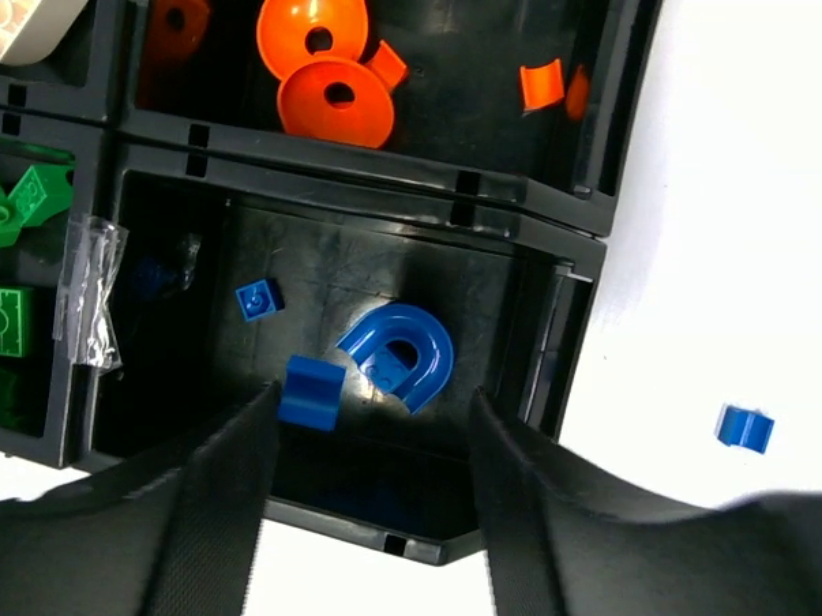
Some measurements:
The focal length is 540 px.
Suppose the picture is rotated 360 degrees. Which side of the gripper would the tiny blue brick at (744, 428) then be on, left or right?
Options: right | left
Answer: right
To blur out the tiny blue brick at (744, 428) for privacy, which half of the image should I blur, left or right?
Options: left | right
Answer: right
